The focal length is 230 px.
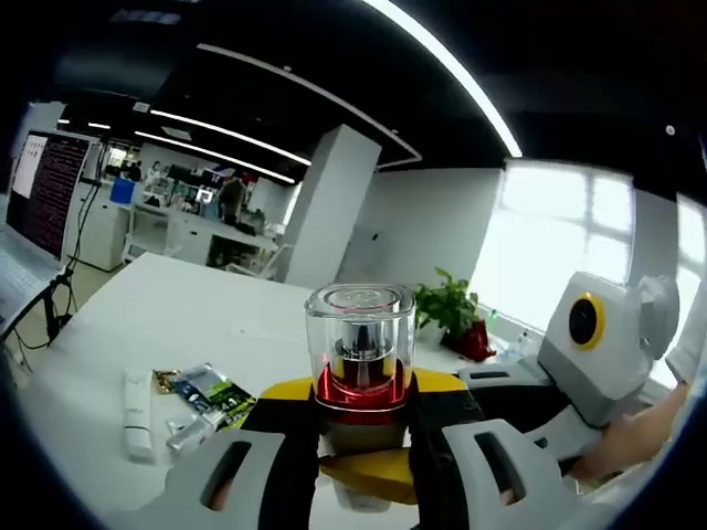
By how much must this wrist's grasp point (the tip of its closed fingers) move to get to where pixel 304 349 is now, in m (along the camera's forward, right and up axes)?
(0.508, -0.153, -0.194)

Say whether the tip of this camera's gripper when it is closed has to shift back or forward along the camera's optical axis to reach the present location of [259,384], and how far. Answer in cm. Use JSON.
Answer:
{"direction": "forward", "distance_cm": 28.3}

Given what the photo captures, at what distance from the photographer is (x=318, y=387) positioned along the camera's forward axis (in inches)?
3.21

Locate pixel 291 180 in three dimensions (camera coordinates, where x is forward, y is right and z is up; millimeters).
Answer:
(5499, -1702, 2129)

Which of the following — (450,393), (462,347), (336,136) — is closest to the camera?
(450,393)

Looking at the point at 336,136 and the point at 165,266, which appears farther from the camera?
the point at 336,136

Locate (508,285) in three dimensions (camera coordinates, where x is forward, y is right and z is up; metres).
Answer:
(2.117, 1.602, -0.222)

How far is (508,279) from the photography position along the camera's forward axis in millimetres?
2127

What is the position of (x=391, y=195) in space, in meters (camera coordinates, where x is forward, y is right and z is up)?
(3.816, 0.563, 1.159)

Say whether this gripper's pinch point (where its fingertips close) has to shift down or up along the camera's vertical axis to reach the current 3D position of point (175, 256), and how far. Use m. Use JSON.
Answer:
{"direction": "up", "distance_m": 0.120}

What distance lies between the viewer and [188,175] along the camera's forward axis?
12.946 feet

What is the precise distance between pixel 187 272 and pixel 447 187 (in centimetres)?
313.6

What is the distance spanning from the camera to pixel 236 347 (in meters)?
0.503

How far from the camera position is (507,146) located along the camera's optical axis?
1.828 meters

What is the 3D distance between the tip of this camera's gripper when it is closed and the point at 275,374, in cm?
43.5

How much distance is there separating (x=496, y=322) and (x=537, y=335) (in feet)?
1.609

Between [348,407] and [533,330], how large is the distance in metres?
2.469

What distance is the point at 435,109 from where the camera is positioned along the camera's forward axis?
2157 millimetres

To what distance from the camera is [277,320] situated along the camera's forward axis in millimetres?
753

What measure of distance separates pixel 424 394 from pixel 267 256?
10.618 feet

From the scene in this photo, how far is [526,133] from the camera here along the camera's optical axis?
1780 mm

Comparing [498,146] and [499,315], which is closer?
[499,315]

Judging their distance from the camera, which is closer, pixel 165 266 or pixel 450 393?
pixel 450 393

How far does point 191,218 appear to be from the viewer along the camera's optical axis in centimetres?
233.1

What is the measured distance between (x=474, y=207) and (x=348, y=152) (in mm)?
1810

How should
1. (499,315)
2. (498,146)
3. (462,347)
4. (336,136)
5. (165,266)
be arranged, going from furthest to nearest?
(336,136) → (498,146) → (499,315) → (462,347) → (165,266)

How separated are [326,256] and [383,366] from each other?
3.164 meters
